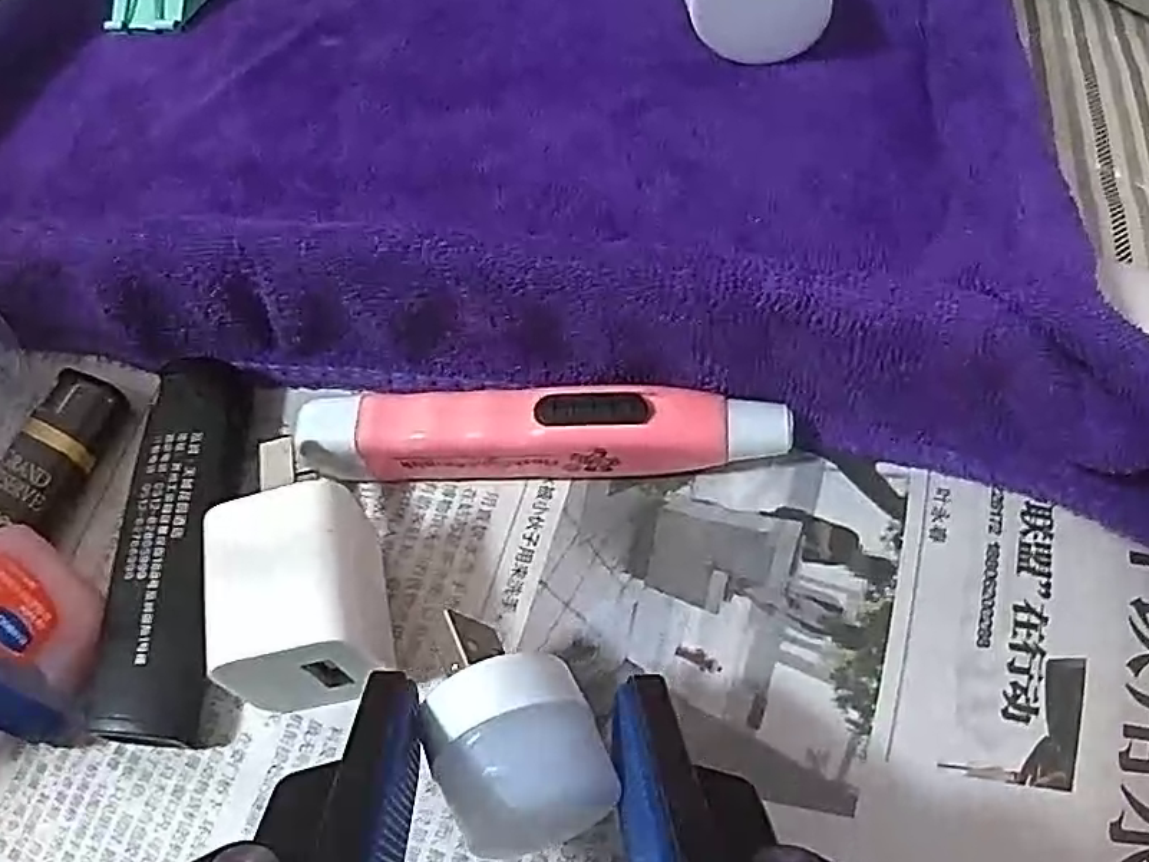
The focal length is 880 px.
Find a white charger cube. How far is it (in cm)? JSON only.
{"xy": [296, 590], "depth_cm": 12.9}
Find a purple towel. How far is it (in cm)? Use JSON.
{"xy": [446, 144], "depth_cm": 20.4}
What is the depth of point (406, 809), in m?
0.103
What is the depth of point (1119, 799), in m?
0.111
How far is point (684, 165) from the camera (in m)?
0.187
